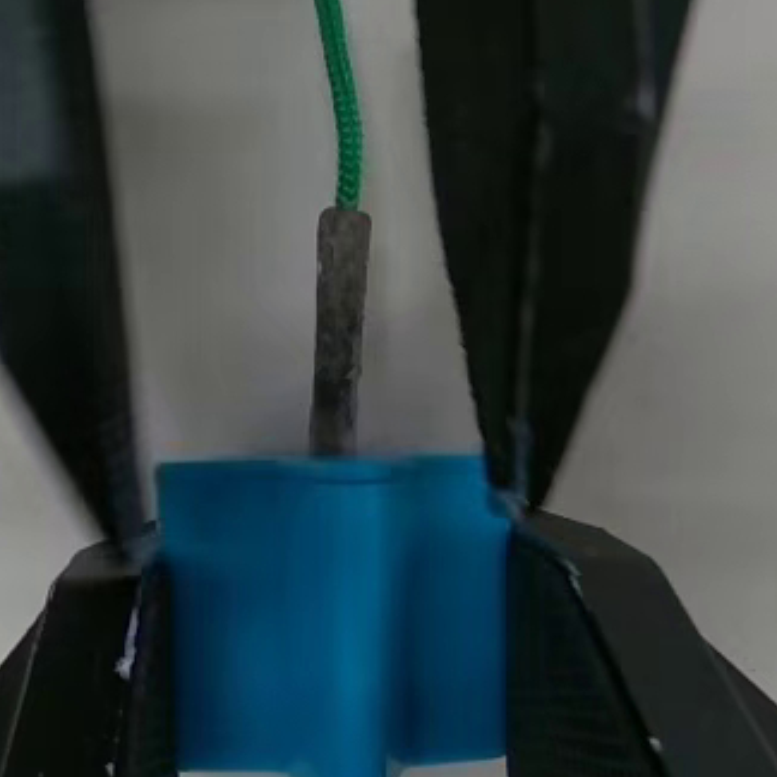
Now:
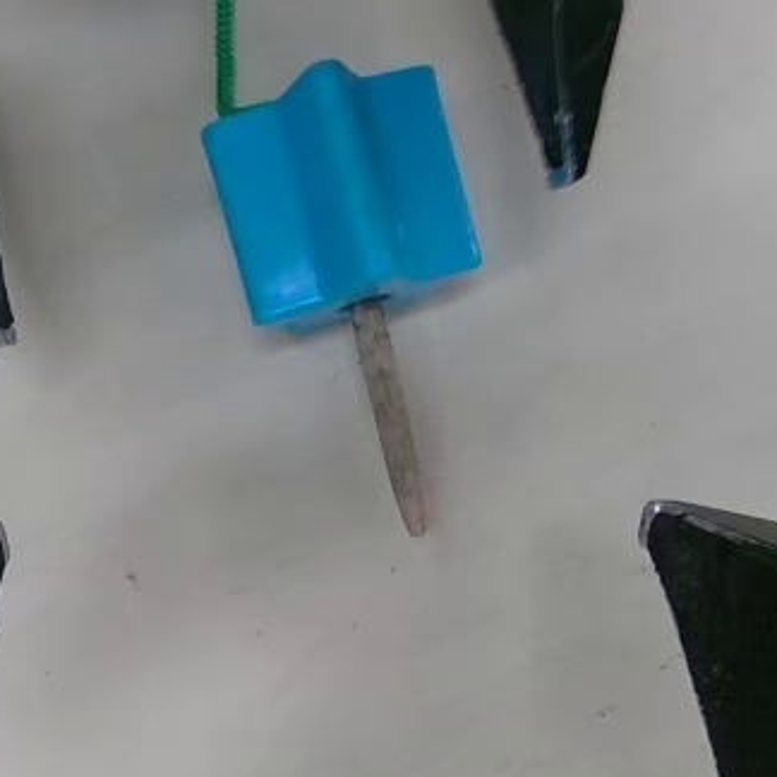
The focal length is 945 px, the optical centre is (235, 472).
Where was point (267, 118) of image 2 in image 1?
moved
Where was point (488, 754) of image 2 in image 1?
out of view
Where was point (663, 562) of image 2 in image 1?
on the gripper
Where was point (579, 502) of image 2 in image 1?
out of view
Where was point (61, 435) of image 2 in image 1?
out of view
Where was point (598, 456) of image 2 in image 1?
out of view
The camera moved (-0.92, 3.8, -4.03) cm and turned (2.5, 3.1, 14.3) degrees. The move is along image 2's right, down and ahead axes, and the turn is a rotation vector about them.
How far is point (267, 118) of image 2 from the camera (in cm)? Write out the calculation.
In image 1: it moved, so can't triangulate
Depth by eye: about 12.8 cm
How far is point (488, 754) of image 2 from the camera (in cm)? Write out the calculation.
In image 1: out of view, so can't triangulate
Depth by eye: about 13.9 cm
